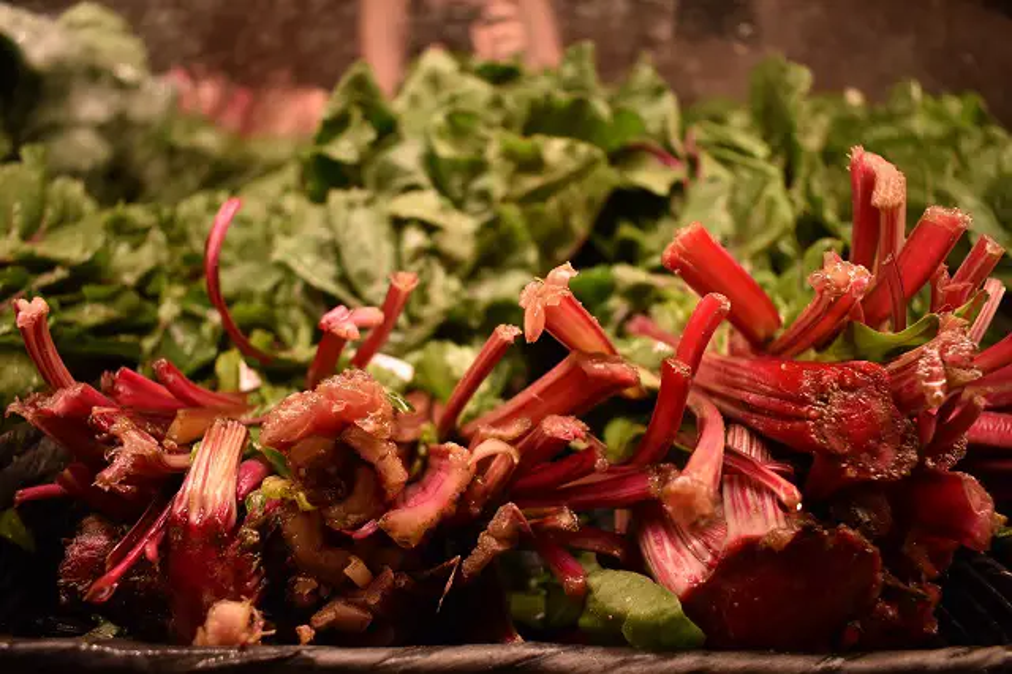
If you measured the red stalk @ (209, 532) with a tape, what would you get along its longest side? In inches, please.
2.6 inches

Compute the depth of the red stalk @ (209, 532) in camera coordinates. In inches, please.
11.9 inches

Can you estimate how wide the red stalk @ (209, 532) actually is? In inches, please.
1.0 inches

What does the chopped stem piece @ (563, 391) measure across? In inches, please.
0.6 inches

